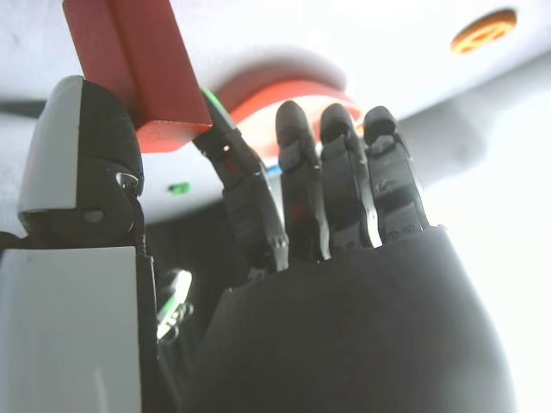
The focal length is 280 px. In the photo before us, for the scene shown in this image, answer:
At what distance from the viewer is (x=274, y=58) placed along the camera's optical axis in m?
0.189

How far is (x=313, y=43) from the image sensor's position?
18.3cm

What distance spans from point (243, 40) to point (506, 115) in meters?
0.354

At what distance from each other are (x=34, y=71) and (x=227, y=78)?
4.25 inches

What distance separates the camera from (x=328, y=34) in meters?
0.178

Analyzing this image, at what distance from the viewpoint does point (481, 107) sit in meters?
0.365

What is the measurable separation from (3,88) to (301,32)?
173mm

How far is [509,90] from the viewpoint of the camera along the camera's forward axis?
13.35 inches

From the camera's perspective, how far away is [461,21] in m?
0.201

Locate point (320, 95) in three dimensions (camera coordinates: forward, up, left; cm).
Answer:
(21.9, 9.6, -2.0)

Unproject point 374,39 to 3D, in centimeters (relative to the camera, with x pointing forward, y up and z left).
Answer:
(19.6, 12.5, -5.5)

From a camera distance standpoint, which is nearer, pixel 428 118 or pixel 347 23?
pixel 347 23

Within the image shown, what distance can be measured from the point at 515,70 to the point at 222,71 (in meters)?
0.344

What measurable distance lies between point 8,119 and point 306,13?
0.668 ft

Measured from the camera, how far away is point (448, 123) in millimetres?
400

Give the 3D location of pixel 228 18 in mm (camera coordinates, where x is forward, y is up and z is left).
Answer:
(144, 103, 34)

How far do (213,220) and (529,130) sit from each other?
84.9cm

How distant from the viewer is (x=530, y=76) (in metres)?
0.321

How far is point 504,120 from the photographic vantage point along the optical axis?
35.9 centimetres

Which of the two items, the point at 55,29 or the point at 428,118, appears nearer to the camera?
the point at 55,29

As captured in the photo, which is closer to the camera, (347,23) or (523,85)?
(347,23)
